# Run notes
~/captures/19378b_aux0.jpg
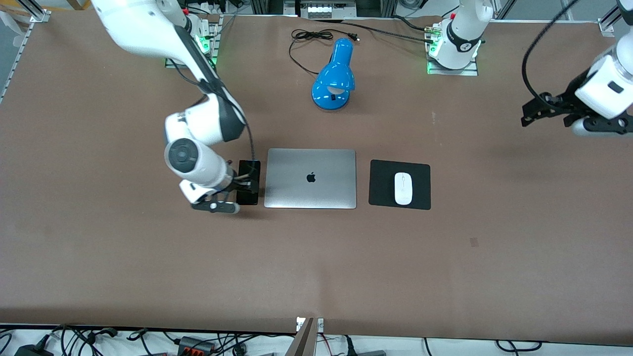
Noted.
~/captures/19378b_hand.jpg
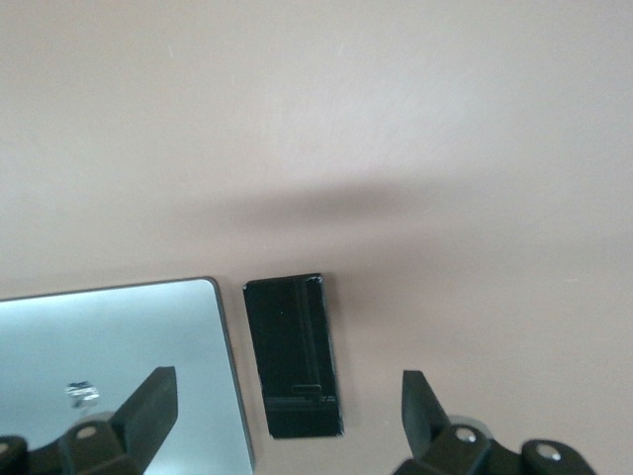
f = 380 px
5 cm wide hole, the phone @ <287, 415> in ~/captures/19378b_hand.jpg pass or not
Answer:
No.
